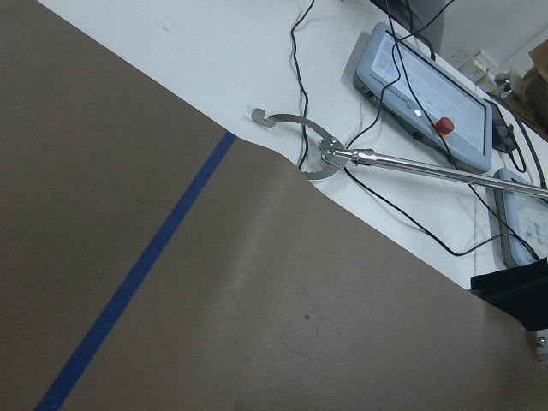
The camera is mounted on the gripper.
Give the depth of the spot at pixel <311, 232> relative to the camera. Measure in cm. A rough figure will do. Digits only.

33

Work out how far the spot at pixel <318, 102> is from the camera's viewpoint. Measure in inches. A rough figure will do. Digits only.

24

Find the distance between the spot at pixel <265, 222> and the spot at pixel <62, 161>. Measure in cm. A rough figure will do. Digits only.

15

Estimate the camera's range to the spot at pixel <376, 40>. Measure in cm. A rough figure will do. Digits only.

72

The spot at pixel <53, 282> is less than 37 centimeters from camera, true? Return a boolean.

True

